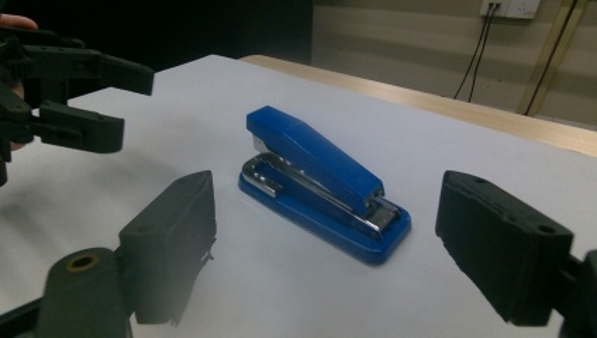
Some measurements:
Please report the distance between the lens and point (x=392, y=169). 0.26 metres
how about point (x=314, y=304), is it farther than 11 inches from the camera No
